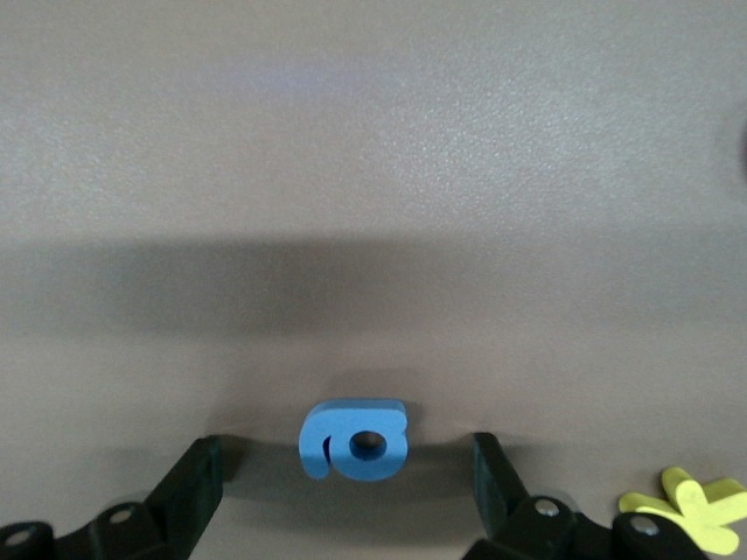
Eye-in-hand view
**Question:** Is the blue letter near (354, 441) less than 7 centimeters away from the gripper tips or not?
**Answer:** Yes

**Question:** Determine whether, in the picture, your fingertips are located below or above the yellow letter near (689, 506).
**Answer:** Above

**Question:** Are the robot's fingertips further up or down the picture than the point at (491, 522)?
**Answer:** Up

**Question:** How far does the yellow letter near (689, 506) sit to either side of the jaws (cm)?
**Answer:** Right by 10.1 centimeters

